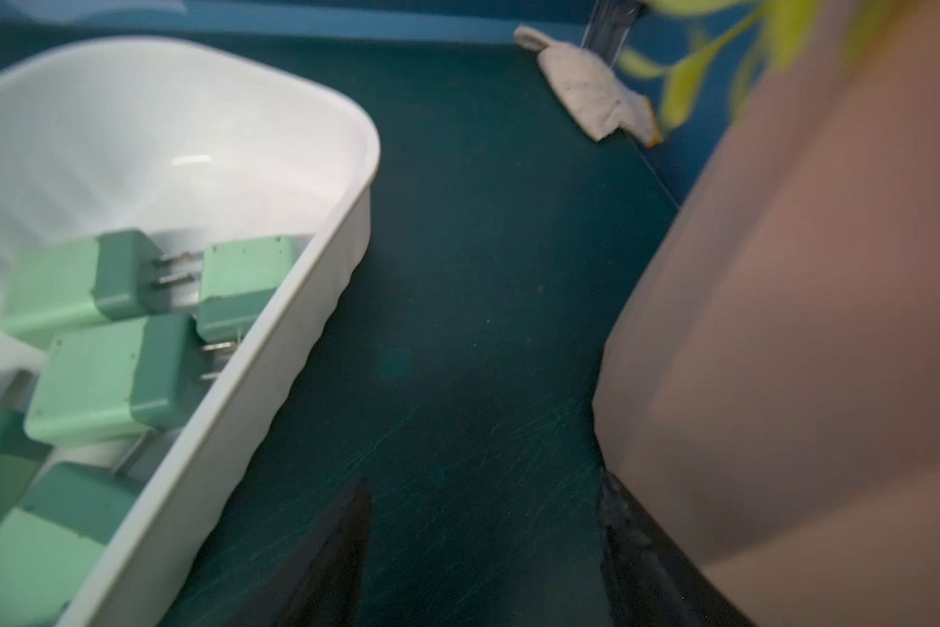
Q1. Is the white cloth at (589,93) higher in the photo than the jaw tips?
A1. Yes.

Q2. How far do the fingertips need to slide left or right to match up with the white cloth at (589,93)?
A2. Right by 10.1 centimeters.

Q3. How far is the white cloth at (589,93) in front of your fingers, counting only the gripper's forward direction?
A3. Roughly 32.7 centimeters.

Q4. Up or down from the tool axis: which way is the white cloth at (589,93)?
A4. Up.

